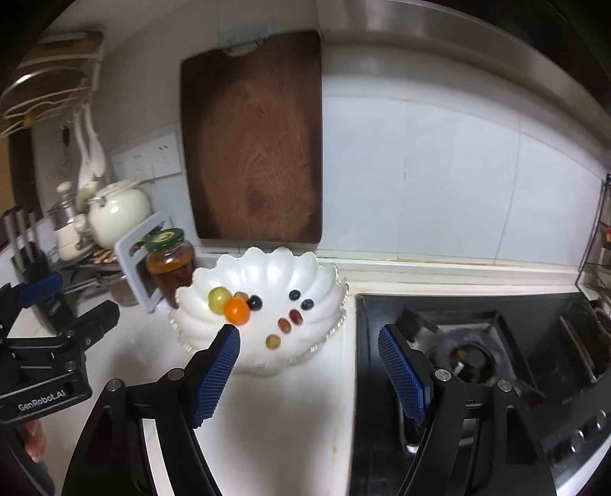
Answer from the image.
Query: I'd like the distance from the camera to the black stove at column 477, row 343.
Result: 10 inches
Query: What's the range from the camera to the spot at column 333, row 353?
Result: 13 inches
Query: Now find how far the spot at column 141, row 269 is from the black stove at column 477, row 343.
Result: 23 inches
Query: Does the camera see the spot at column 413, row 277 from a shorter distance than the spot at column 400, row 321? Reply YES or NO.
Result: NO
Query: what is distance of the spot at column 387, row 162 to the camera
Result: 15 inches
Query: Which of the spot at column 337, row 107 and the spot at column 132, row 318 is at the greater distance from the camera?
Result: the spot at column 132, row 318
